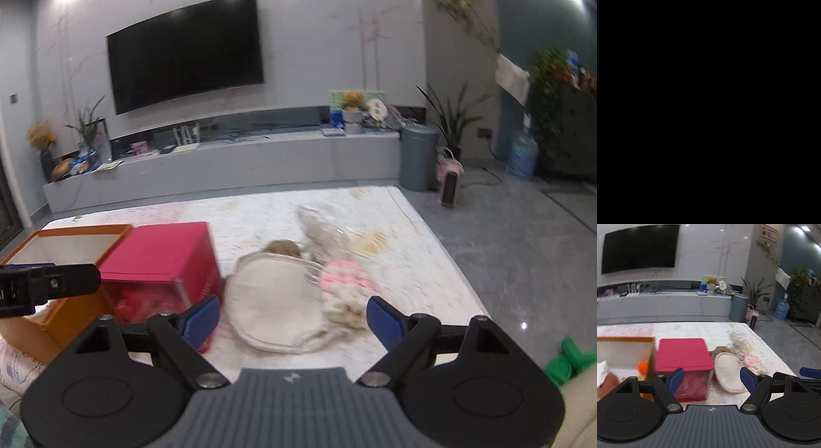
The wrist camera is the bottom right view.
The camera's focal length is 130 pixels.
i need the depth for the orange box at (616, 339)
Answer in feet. 1.0 feet
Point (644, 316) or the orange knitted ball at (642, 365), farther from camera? Point (644, 316)
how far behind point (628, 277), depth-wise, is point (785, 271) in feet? 1.9 feet
